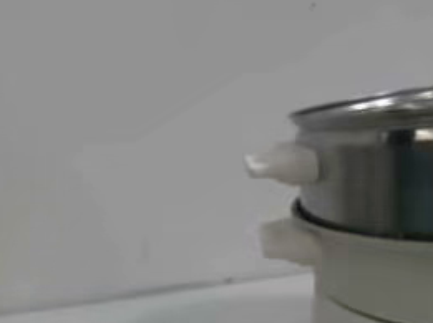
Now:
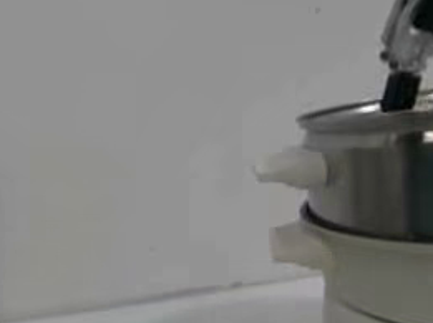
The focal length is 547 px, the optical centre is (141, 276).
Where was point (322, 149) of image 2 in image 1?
[314, 146]
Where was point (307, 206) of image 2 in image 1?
[298, 202]
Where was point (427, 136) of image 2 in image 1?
[418, 134]
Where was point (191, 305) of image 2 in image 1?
[182, 300]
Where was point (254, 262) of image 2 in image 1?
[245, 258]
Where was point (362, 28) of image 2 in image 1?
[357, 26]
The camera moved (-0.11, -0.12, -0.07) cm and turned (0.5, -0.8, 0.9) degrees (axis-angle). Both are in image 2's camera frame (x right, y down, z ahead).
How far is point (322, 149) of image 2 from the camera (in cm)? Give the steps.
Match in image 1: (314, 146)
Lens distortion: small
Without the rotation = (314, 146) rotated by (-0.5, 0.8, -0.9) degrees = (320, 148)
Disparity in x = 320 - 322 = -2 px, too small to triangulate
Estimated depth ≈ 36.4 cm
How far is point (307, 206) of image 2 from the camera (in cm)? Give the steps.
Match in image 1: (298, 202)
Lens distortion: small
Without the rotation = (298, 202) rotated by (-0.5, 0.8, -0.9) degrees = (305, 204)
Disparity in x = 305 - 307 = -2 px, too small to triangulate
Estimated depth ≈ 42.6 cm
